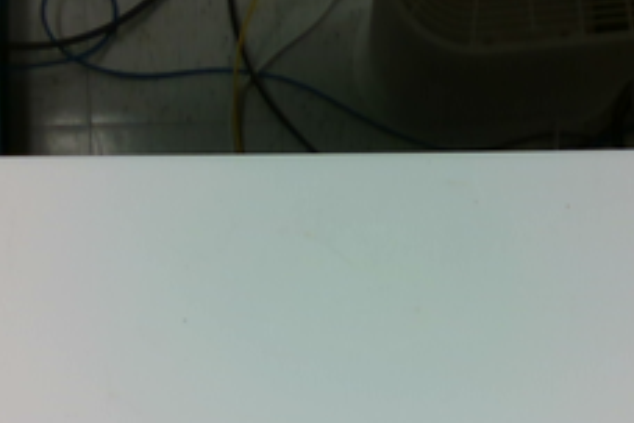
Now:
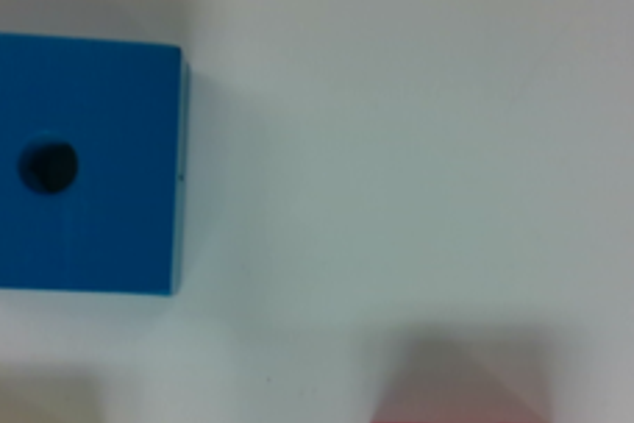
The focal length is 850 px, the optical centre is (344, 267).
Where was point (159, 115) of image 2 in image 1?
out of view
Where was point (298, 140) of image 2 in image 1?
out of view
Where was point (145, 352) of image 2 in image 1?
out of view
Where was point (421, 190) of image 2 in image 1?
out of view
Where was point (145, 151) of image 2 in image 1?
out of view
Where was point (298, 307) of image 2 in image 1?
out of view
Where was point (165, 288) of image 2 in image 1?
out of view
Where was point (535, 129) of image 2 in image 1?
out of view
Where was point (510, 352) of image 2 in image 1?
out of view
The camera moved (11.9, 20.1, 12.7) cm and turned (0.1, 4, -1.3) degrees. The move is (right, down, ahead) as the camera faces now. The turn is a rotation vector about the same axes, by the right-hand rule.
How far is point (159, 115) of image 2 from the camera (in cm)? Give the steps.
Match in image 1: out of view, so can't triangulate
Depth ≈ 23.8 cm
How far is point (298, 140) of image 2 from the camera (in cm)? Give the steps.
Match in image 1: out of view, so can't triangulate
Depth ≈ 26.9 cm
